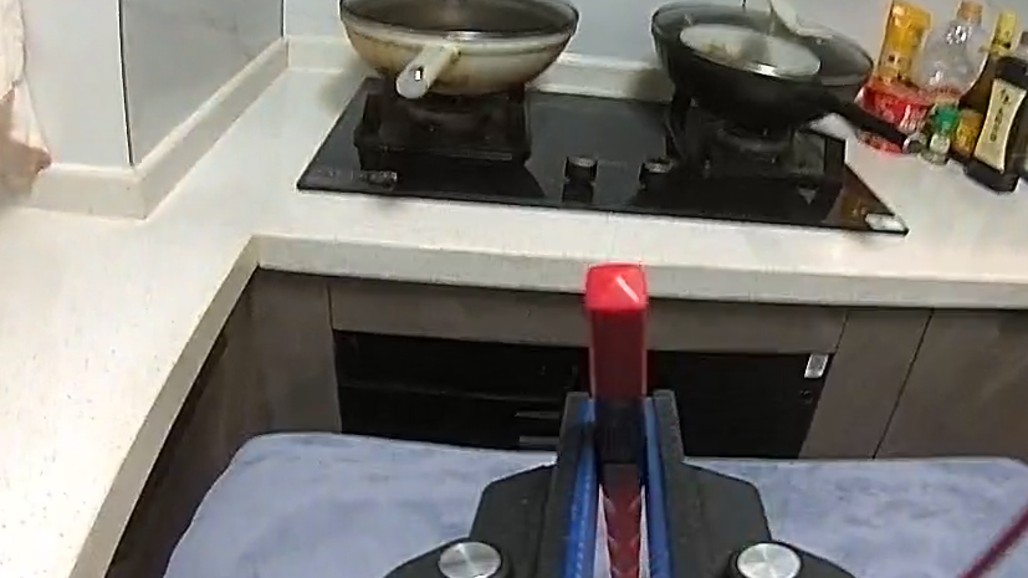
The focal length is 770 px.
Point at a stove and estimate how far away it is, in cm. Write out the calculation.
Position in the image: (470, 139)
Edges: (330, 131), (853, 170)
Size in pixels = √((853 - 330)² + (170 - 131)²) = 524 px
Real size ≈ 72.0 cm
Distance = focal length · real size / size in pixels = 770 · 72.0 / 524 = 105.8 cm
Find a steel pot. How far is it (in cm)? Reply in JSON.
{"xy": [449, 32], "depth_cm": 86.9}
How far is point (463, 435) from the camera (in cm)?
88.2
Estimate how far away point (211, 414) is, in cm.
63.0
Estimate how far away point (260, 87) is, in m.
1.074
